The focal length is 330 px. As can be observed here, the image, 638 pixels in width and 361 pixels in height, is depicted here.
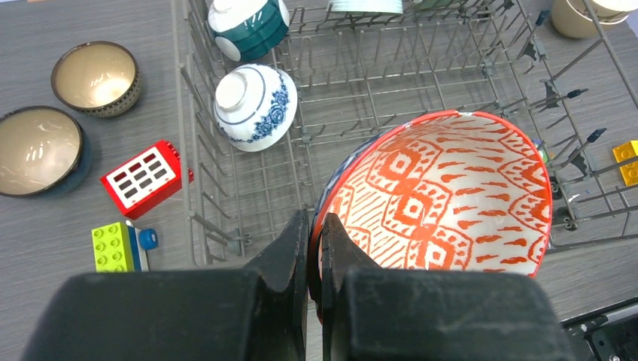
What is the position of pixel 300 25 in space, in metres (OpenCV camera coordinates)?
(-0.029, -0.248, 0.512)

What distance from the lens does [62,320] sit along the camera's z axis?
0.100 ft

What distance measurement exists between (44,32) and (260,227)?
48.7cm

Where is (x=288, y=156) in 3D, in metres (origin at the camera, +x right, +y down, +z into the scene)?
(-0.045, -0.039, 0.487)

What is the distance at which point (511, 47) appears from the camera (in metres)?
0.574

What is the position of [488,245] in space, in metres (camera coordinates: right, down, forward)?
(0.091, 0.034, 0.174)

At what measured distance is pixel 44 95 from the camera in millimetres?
493

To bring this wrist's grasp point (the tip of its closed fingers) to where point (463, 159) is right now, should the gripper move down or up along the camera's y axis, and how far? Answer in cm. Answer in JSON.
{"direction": "up", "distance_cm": 3.0}

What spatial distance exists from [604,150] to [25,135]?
0.853 meters

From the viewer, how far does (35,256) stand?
0.420m

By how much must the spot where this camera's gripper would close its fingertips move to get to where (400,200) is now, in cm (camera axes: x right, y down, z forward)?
(4.8, -0.8, 3.1)

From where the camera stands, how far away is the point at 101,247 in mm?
363

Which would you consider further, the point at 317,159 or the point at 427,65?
the point at 427,65

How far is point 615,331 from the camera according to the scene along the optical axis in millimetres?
427

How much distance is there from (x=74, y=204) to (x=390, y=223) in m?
0.460

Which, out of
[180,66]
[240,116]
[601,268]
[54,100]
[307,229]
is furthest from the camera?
[54,100]

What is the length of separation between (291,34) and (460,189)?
1.558ft

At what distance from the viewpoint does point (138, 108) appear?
0.495m

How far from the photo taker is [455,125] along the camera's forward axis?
13.8 cm

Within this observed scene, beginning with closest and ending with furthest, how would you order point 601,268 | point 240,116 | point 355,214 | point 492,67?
point 355,214, point 240,116, point 601,268, point 492,67

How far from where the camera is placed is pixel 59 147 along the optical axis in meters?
0.435

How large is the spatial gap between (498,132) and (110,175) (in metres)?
0.457

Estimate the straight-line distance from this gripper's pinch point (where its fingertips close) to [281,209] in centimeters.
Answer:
31.6

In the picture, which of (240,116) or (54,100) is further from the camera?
(54,100)

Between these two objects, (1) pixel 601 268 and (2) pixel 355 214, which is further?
(1) pixel 601 268

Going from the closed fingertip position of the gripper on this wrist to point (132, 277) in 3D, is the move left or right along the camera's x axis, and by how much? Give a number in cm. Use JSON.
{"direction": "left", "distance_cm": 1.7}

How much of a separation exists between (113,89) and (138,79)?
0.173ft
